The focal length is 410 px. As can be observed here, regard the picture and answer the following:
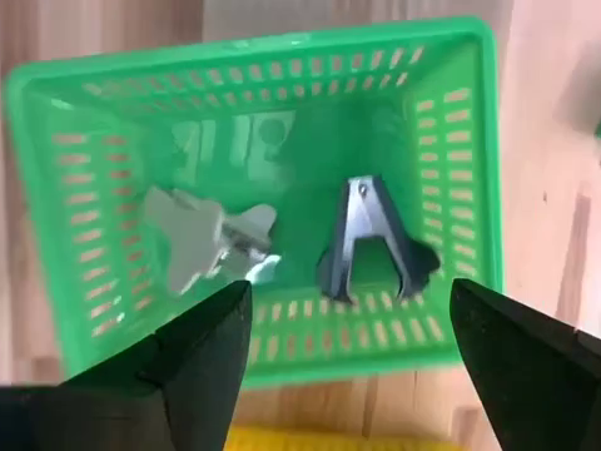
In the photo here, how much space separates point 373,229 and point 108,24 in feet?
0.477

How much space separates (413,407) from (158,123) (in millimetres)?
185

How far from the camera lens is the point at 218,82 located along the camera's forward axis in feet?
0.483

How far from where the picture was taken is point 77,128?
0.489 ft

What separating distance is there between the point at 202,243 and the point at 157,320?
0.061 meters

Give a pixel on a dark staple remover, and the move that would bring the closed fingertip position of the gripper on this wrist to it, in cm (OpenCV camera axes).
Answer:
(362, 218), offset (1.1, -2.2, 6.4)

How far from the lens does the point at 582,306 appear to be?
0.194 metres

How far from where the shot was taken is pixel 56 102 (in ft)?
0.457

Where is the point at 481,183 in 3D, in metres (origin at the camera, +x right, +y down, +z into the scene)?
(0.061, -0.014, 0.133)

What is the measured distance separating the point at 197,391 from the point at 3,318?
0.597 feet

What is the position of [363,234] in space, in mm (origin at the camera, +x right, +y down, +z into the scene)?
(27, 4, 173)

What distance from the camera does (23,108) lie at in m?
0.128

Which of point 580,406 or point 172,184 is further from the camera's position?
point 172,184

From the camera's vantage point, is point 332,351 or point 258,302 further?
point 258,302

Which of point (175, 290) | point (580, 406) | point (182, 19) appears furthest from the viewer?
point (182, 19)

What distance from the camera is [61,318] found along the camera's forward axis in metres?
0.139

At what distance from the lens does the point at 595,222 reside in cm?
18.8

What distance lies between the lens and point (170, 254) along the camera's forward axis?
0.502 ft

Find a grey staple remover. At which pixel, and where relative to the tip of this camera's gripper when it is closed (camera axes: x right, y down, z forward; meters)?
(205,238), offset (-0.049, -0.014, 0.037)
